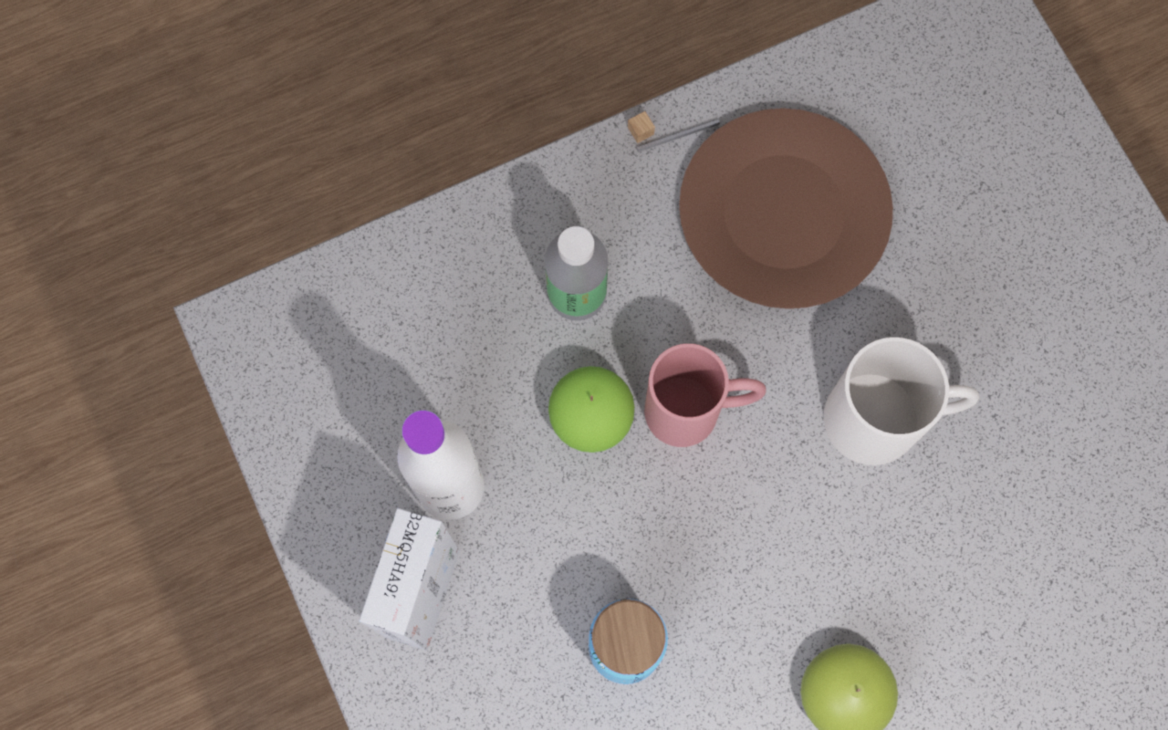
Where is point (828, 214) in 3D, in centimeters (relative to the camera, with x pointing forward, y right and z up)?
(137.7, 22.7, 14.0)

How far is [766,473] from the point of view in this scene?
4.326 feet

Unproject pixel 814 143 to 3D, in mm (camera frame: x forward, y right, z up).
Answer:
(1389, 216, 207)

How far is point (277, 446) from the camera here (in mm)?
1326

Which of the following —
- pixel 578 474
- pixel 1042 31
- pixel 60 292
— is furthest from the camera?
pixel 60 292

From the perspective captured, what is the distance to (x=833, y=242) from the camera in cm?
137.0

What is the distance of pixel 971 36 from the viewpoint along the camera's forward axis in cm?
142.9

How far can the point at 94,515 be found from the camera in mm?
2136

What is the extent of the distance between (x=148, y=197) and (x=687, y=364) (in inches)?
49.44

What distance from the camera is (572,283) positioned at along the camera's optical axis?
1.261 m

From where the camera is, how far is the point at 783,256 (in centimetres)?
136.7

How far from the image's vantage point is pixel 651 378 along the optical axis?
1.232 metres

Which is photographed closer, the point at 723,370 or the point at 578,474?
the point at 723,370

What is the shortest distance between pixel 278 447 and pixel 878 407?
539mm

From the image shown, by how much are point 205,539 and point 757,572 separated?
3.560 ft

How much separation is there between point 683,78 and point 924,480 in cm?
114.6

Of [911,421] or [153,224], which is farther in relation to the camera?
[153,224]
